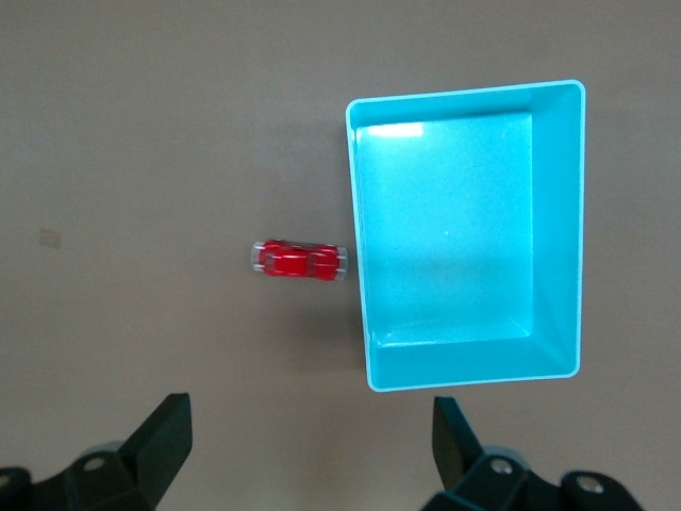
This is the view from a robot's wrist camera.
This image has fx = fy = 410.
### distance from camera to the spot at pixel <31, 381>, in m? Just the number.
0.575

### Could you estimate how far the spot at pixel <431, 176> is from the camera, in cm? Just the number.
52.2

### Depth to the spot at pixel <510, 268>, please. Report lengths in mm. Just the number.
541

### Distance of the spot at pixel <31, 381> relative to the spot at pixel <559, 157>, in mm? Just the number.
749

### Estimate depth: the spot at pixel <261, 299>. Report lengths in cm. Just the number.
55.1

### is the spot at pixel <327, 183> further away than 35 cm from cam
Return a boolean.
true

